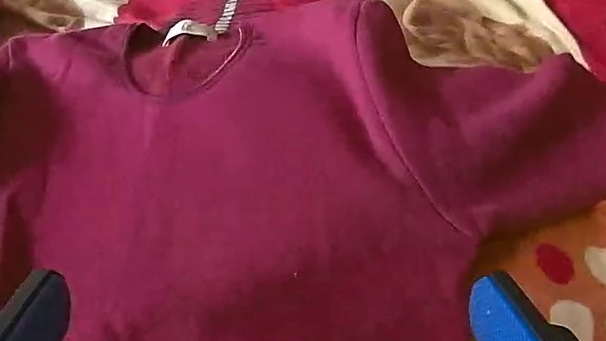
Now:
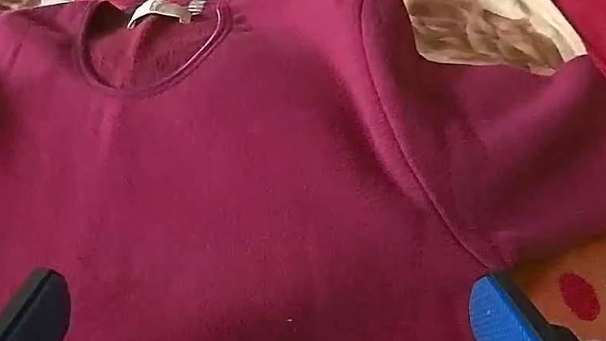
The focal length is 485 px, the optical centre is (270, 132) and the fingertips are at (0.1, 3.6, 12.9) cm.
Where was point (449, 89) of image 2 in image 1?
[435, 88]
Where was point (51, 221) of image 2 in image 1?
[102, 204]
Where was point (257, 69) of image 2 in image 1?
[274, 77]
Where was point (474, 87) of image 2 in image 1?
[457, 86]
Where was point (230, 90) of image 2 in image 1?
[250, 95]
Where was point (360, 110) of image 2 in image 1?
[358, 108]
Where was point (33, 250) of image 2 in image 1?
[87, 227]
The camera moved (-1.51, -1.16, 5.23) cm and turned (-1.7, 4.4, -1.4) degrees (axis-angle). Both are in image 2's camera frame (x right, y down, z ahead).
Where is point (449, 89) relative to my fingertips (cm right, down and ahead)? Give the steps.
In image 1: (435, 88)
Lens distortion: small
Corrected for the turn = (435, 88) rotated by (1.7, -4.4, 1.4) degrees = (396, 78)
Shift in x = 396 - 449 = -53 px
Pixels from centre = 396 - 270 = 126 px
Depth = (focal length * move right - pixels from centre * move ahead) / shift = (485 * (-1.51) - 126 * 5.23) / (-53) = (-732.35 - 658.98) / (-53) = -1391.33 / (-53) = 26.3 cm
Right of the camera: about 10.2 cm
Down from the camera: about -2.5 cm
Offset = (right, down, depth) - fingertips = (10.2, -2.5, 26.3) - (0.1, 3.6, 12.9) = (10.1, -6.1, 13.4) cm
Between the fingers? no
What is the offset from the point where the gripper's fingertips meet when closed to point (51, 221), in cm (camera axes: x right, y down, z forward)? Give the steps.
In image 1: (102, 204)
Lens distortion: too large to triangulate
Depth by eye: about 22.3 cm
Right of the camera: about -11.0 cm
Down from the camera: about 4.5 cm
Offset = (right, down, depth) - fingertips = (-11.0, 4.5, 22.3) - (0.1, 3.6, 12.9) = (-11.1, 0.9, 9.4) cm
Between the fingers? no
